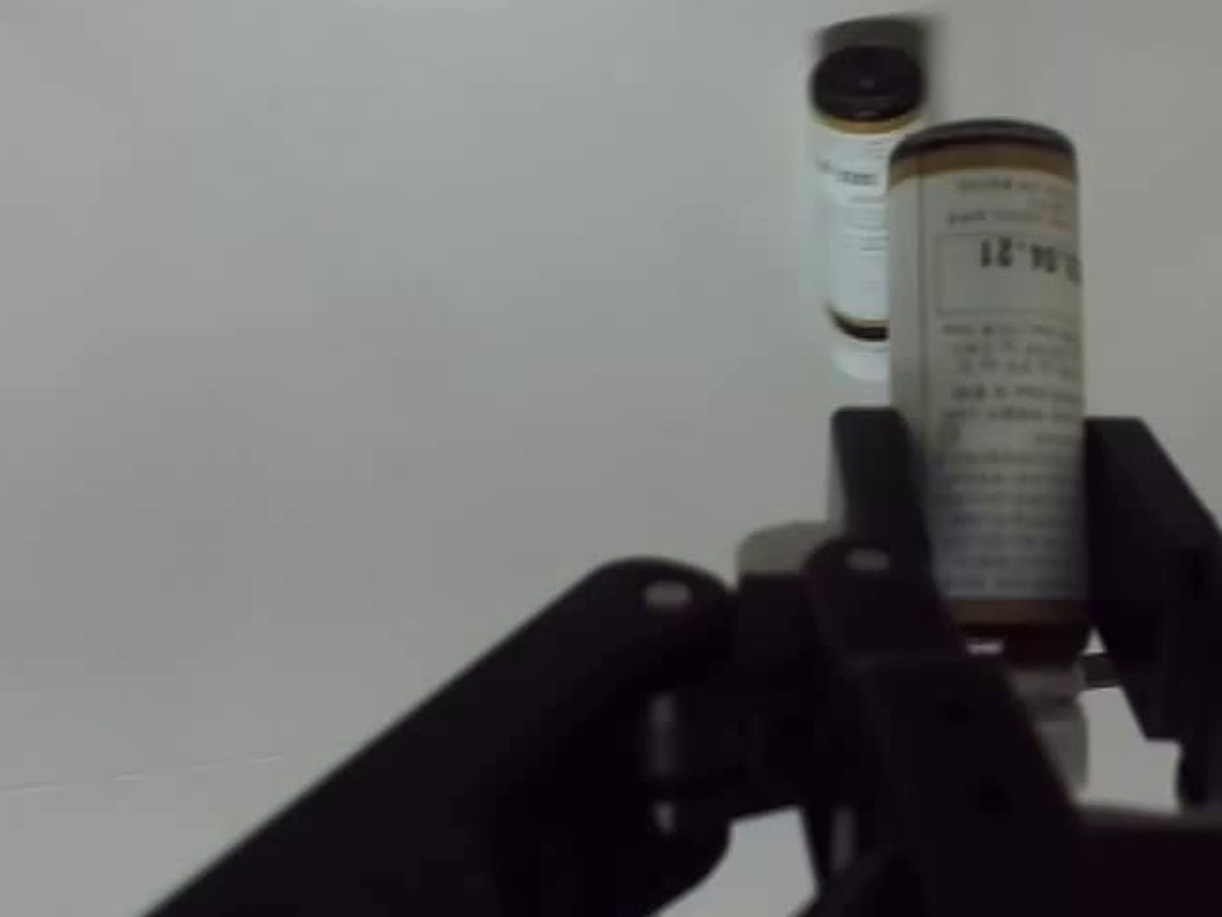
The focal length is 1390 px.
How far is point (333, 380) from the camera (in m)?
0.365
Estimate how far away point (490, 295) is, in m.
0.342
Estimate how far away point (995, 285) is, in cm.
16.4
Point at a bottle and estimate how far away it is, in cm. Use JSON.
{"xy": [983, 342], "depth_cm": 16.2}
